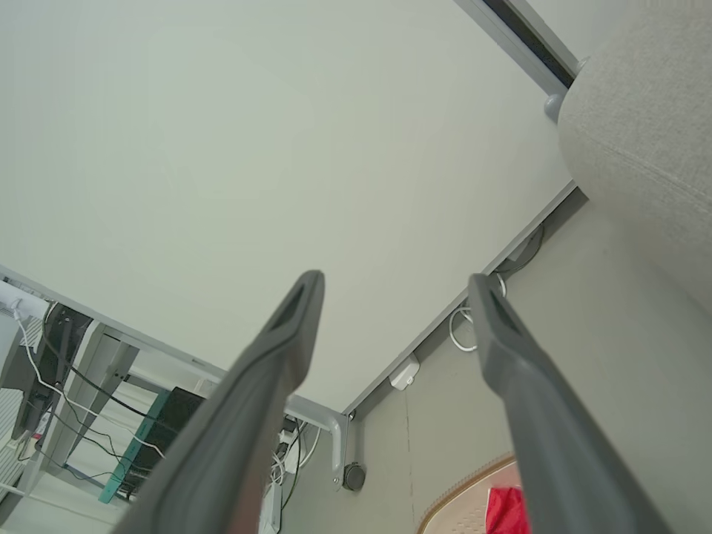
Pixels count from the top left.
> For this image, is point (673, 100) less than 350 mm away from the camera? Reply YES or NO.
YES
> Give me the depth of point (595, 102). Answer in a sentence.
It's roughly 321 mm from the lens.
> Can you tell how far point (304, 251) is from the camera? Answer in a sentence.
It's about 799 mm away.
